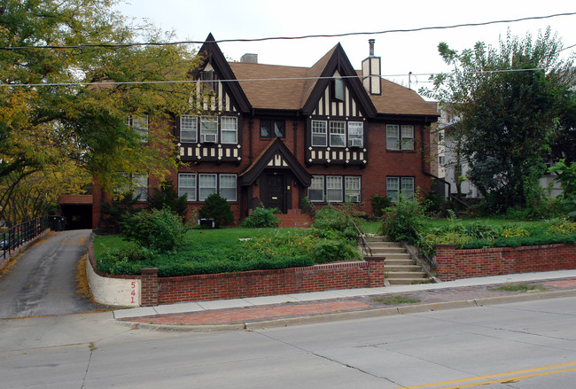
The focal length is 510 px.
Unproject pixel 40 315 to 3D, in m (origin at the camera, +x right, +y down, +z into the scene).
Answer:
(-6.48, 3.15, 13.41)

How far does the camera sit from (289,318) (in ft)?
38.2

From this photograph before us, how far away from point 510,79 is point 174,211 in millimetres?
17891

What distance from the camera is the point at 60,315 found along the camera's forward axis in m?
13.2

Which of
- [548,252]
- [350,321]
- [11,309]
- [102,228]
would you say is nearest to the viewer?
[350,321]

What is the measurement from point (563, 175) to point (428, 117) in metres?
9.99

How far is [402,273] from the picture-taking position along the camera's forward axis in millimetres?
16406

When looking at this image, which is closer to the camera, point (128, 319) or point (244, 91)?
point (128, 319)

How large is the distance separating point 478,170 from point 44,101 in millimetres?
20970

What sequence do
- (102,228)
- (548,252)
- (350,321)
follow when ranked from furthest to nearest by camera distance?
(102,228) → (548,252) → (350,321)

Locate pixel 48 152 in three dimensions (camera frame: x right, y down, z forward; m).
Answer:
(-6.68, -1.16, 14.28)

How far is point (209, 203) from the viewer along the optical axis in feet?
85.1

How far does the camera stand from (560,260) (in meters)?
17.6

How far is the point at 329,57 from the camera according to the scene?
28578 millimetres

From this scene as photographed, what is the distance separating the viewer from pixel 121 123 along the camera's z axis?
16.6 meters

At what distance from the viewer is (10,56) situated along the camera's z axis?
15234 mm

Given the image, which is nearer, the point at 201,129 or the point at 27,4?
the point at 27,4

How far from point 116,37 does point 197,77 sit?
8731 mm

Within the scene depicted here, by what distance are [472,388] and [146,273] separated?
9.59m

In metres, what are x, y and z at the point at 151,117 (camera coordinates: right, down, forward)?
(-5.29, -2.98, 19.81)

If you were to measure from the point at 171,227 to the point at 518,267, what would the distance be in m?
11.5

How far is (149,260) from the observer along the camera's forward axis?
14938 millimetres

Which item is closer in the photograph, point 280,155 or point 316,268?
point 316,268
